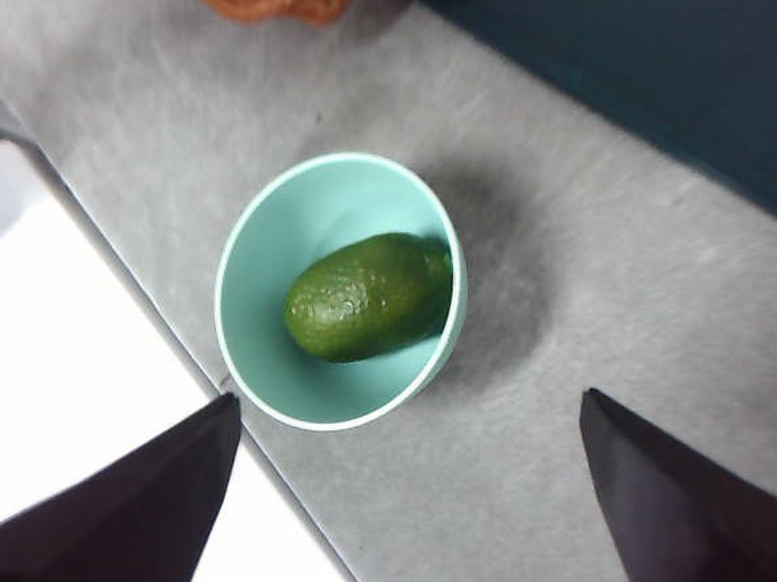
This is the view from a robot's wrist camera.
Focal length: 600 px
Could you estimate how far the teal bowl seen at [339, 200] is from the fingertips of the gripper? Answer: My estimate: 184 mm.
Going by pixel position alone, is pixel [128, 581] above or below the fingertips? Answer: Pixel [128, 581] appears below the fingertips in the 2D image.
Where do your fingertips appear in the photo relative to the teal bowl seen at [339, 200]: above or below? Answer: The fingertips appear below the teal bowl seen at [339, 200] in the photo.
